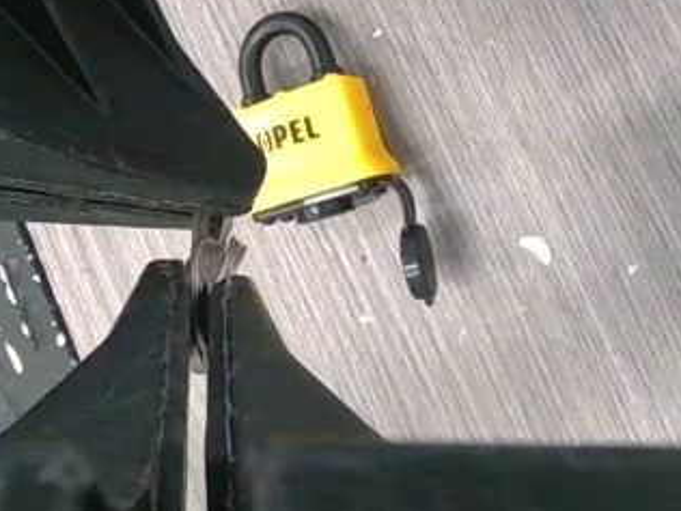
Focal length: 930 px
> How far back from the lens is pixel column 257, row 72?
That's 0.304 m.
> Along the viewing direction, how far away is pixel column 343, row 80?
0.285 m.
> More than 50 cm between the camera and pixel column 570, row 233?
no
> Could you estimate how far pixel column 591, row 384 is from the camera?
Roughly 0.296 m.
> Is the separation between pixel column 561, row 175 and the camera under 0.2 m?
no
